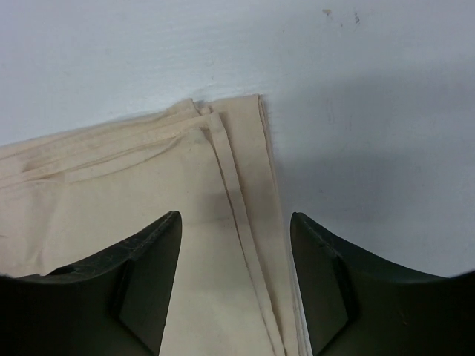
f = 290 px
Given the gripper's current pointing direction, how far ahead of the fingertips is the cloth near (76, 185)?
approximately 4.4 cm
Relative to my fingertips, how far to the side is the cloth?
left: 10.8 cm
